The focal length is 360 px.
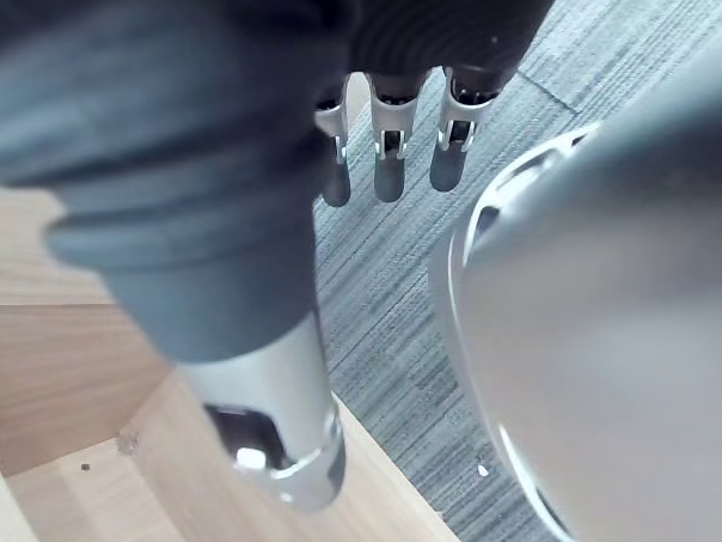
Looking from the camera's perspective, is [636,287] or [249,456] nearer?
[249,456]

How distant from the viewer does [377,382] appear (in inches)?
24.37

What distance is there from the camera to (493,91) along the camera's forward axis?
114mm

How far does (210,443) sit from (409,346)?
0.38 m

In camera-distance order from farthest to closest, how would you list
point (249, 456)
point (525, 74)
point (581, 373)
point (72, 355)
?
point (525, 74) > point (72, 355) > point (581, 373) > point (249, 456)

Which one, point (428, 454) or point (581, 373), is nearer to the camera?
point (581, 373)

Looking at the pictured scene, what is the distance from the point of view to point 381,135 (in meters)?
0.17

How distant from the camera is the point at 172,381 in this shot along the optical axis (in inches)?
25.61

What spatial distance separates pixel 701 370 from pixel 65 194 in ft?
0.45

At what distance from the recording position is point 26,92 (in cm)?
3.1

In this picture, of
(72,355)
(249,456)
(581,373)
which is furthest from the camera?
(72,355)

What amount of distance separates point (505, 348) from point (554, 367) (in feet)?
0.07

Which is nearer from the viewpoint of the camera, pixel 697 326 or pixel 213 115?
pixel 213 115

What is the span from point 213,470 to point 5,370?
358 mm

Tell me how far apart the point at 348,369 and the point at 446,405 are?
17.5cm

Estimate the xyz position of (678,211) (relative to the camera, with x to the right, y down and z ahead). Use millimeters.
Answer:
(89, -17, 102)

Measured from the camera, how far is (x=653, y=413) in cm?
10.4

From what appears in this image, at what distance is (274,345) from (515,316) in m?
0.12

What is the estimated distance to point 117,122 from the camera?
3.2cm

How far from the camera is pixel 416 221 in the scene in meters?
0.62

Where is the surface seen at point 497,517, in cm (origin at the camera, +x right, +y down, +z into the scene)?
(20.9, 37.8, 54.6)

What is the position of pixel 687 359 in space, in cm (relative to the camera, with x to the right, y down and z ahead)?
(8.8, 2.4, 9.7)

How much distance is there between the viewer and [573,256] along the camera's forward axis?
0.408 ft
